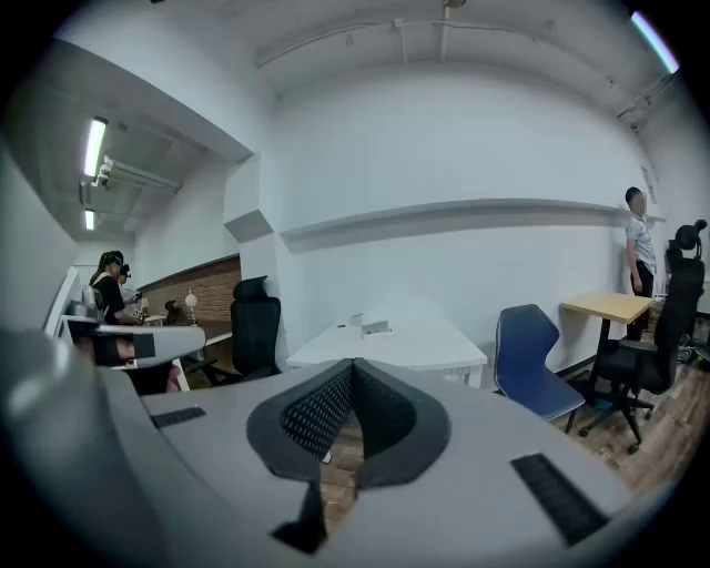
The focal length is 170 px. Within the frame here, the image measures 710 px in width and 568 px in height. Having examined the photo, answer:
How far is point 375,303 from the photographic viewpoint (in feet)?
3.56

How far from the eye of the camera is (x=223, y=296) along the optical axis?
145.9 cm

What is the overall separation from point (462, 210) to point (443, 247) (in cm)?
27.6

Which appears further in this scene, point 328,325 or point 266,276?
point 328,325

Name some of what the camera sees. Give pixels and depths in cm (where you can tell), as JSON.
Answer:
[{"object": "table", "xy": [416, 342], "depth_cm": 70.3}, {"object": "case", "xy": [376, 328], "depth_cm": 85.1}, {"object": "person", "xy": [639, 239]}]

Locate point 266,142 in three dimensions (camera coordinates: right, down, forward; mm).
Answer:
(-747, -1162, 1062)

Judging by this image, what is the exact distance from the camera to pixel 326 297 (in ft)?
3.83

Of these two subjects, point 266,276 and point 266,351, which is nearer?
point 266,351

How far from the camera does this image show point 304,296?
1208 millimetres

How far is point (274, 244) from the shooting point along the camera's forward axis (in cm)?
105.3

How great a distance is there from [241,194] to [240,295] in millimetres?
703

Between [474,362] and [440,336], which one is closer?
[474,362]

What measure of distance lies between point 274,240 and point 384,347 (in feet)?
3.12

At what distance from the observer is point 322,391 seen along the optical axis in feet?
0.24

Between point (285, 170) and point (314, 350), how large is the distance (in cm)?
120.7

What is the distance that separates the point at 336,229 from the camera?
3.628ft

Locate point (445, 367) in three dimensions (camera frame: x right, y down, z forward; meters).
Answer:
(0.295, 0.286, 0.483)

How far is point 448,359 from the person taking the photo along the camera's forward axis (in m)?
0.50
